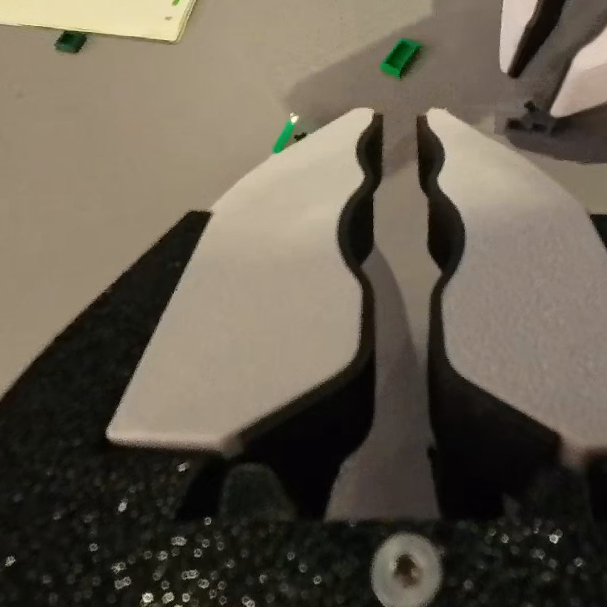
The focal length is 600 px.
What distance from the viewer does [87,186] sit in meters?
0.20

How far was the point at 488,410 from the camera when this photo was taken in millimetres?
71

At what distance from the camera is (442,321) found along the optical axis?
7.8 cm

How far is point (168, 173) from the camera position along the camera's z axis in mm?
194

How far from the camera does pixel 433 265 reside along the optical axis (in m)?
0.17

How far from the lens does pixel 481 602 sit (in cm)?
5.3

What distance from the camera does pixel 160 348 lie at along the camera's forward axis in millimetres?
80
